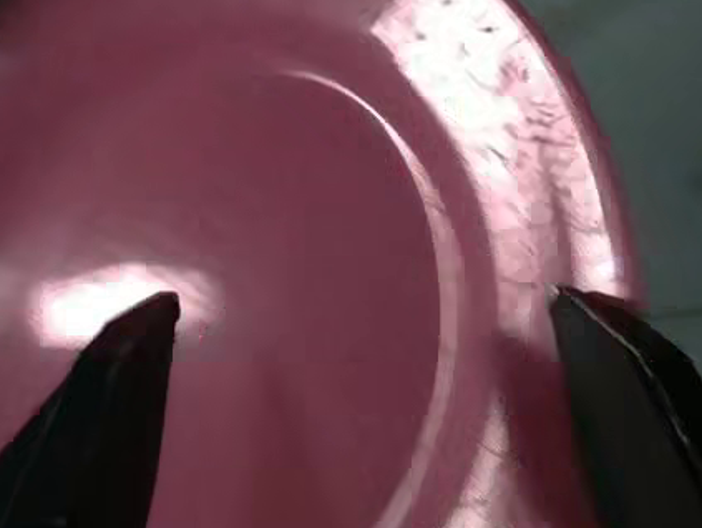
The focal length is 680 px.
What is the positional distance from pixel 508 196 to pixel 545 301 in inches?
0.79

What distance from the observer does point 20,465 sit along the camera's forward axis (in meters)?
0.071

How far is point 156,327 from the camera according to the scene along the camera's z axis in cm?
9.8

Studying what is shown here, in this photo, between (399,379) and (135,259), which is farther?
(135,259)

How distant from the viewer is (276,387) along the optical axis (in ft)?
0.502

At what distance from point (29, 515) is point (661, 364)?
70mm

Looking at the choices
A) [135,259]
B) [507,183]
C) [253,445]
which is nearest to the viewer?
[507,183]

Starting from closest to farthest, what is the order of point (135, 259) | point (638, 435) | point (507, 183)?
1. point (638, 435)
2. point (507, 183)
3. point (135, 259)

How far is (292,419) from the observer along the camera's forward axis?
0.150 m

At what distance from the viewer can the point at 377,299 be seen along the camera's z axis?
146mm

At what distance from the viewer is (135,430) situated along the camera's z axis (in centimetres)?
8.6

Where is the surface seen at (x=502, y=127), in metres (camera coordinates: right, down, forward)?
(0.028, -0.025, 0.128)

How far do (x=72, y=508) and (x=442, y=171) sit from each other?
0.096 metres

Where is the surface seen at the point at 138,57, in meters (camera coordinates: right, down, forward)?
(-0.060, -0.059, 0.190)

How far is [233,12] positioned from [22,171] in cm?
8.5

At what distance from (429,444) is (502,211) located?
4.5 centimetres

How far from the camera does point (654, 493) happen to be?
79mm

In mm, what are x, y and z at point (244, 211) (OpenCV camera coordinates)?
(-26, -13, 169)

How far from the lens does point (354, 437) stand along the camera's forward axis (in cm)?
14.2

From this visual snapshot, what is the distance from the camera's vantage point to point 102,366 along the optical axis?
0.083 m

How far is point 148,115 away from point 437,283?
0.102m

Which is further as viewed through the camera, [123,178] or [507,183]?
[123,178]

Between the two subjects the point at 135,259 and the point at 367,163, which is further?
the point at 135,259
